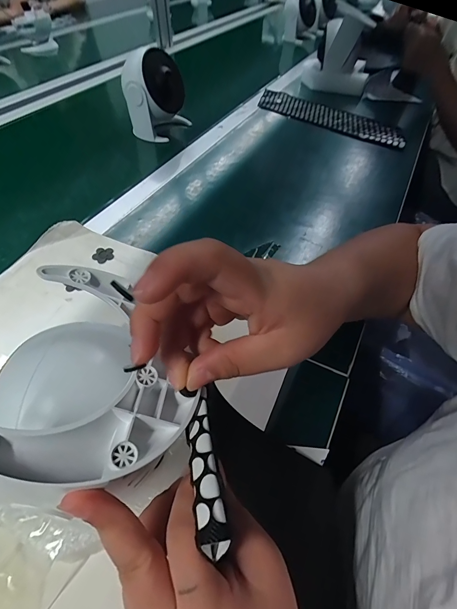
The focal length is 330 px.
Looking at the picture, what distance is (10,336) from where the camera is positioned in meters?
0.335

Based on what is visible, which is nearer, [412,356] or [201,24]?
[412,356]

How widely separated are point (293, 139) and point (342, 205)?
7.77 inches

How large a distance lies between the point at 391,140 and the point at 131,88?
48.0cm

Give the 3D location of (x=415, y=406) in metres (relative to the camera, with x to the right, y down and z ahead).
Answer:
(0.319, 0.173, 0.564)

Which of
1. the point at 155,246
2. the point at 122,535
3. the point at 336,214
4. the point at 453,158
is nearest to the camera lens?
the point at 122,535

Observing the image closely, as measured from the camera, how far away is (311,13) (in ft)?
3.975

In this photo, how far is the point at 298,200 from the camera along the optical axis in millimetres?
504

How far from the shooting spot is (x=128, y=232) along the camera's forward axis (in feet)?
1.479

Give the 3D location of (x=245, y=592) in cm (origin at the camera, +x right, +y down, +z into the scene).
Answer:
(0.8, 13.1, 14.9)

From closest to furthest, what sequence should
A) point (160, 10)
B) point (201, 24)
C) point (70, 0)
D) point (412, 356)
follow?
1. point (412, 356)
2. point (160, 10)
3. point (70, 0)
4. point (201, 24)

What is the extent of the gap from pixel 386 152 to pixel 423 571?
620 millimetres

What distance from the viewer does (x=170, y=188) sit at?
0.512 metres

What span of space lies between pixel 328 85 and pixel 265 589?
95.7 cm

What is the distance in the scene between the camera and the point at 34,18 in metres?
1.034

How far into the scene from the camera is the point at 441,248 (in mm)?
271

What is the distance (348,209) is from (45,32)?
1205 mm

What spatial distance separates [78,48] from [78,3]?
0.571ft

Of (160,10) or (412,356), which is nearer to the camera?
(412,356)

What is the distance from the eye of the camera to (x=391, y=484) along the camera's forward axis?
0.799 feet

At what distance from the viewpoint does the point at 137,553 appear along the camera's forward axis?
0.460 feet

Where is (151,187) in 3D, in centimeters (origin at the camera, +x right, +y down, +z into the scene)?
(-17.0, -25.6, 72.2)

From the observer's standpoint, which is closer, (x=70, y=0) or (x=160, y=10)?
(x=160, y=10)
